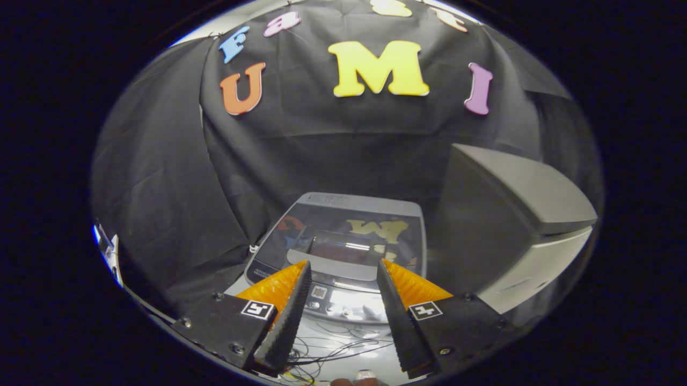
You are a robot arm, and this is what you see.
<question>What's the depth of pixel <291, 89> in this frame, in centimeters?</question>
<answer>57.2 centimeters</answer>
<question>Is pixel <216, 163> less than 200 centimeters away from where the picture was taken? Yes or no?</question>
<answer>yes</answer>
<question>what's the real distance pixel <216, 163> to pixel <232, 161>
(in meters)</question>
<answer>0.119 meters</answer>
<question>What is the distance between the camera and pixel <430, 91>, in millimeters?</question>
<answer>480 millimeters</answer>
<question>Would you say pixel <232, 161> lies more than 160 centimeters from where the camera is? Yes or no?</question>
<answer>no</answer>
